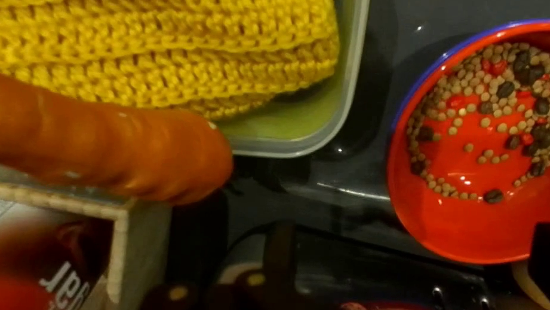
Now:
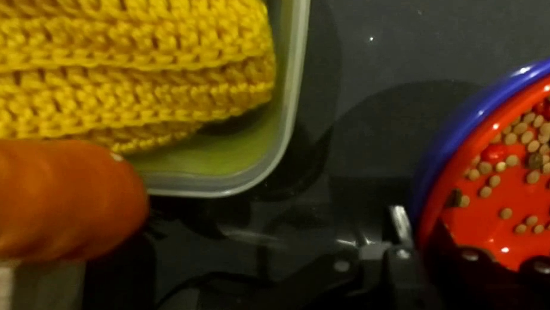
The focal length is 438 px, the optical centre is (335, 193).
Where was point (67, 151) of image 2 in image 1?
[177, 118]
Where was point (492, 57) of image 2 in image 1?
hidden
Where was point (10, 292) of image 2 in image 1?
[126, 228]
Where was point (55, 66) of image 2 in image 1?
[163, 49]
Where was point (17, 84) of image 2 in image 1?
[135, 64]
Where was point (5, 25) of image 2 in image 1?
[128, 17]
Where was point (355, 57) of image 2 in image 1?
[412, 34]
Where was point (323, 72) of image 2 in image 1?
[381, 48]
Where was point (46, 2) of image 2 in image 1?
out of view
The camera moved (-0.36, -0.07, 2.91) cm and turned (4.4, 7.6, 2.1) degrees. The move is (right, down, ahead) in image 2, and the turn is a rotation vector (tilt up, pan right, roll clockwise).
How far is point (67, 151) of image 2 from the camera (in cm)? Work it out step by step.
Match in image 1: (177, 118)
Lens distortion: small
Without the rotation = (177, 118) rotated by (-4.4, -7.6, -2.1) degrees = (107, 156)
Parallax in x = 107 - 67 = 40 px
Pixels from centre = 107 - 335 = -228 px
Depth = (focal length * move right - pixels from centre * move ahead) / parallax = (438 * (-0.36) - (-228) * 2.91) / 40 = (-157.68 - (-663.48)) / 40 = 505.8 / 40 = 12.6 cm
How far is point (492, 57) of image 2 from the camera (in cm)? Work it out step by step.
Match in image 1: hidden, so can't triangulate
Estimated depth ≈ 23.5 cm
